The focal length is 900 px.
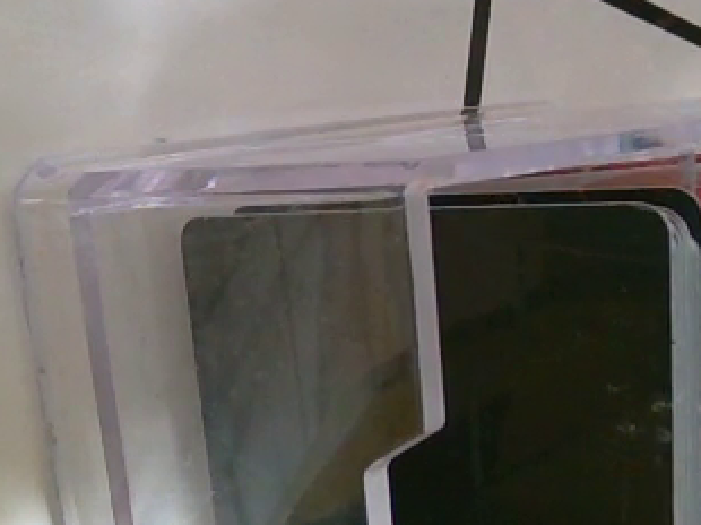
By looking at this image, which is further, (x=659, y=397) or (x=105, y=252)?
(x=105, y=252)

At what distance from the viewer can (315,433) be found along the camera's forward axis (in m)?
0.09

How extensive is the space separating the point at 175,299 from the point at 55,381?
0.055ft

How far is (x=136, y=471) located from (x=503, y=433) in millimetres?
46

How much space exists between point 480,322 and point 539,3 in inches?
3.36

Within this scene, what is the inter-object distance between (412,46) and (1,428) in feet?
0.26

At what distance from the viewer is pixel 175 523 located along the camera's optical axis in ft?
0.35

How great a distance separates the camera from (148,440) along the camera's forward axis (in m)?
0.11

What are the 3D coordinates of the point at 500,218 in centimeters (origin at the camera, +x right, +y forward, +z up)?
(1.5, 8.8, 0.4)

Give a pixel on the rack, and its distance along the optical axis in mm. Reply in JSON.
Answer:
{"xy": [98, 415], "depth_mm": 106}

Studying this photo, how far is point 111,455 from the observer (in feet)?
0.35

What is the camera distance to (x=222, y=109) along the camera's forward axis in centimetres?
11.5

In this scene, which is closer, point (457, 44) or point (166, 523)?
point (166, 523)

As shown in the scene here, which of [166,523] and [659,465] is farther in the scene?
[166,523]

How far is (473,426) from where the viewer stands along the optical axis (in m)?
0.09

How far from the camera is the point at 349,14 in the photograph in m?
0.13

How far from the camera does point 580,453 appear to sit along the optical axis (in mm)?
86

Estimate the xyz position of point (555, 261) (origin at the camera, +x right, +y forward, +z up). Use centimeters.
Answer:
(1.9, 8.6, 0.0)
